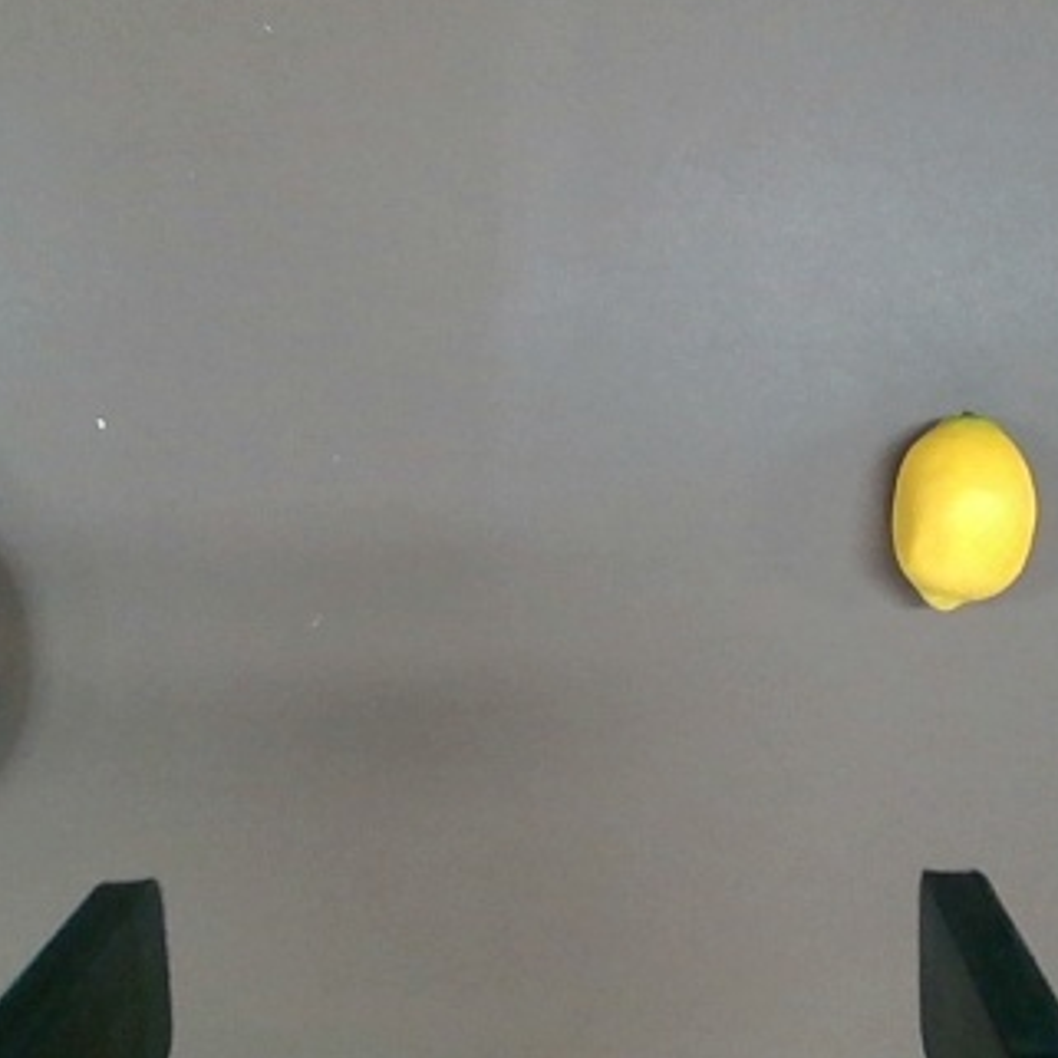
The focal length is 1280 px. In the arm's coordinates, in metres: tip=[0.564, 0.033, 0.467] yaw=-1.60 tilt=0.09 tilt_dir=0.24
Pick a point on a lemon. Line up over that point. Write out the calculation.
Lemon: pixel (967, 496)
Going straight down, the gripper lands at: (621, 528)
Offset right in the picture ~ 0.157 m
Offset up in the picture ~ 0.019 m
Picture right, in the arm's axes = (cos(yaw), sin(yaw)) = (cos(-1.60), sin(-1.60)) = (-0.029, -1.000)
Picture up, in the arm's axes = (-sin(yaw), cos(yaw)) = (1.000, -0.029)
Move = offset right * picture right + offset up * picture up = 0.157 * (-0.029, -1.000) + 0.019 * (1.000, -0.029) = (0.014, -0.158) m
Goal = tip + move = (0.564, 0.033) + (0.014, -0.158) = (0.578, -0.125) m
Distance to move = sqrt(0.014**2 + (-0.158)**2) = 0.159 m
Lined up before the move (within 0.02 m)? 0.159 >= 0.02, so no
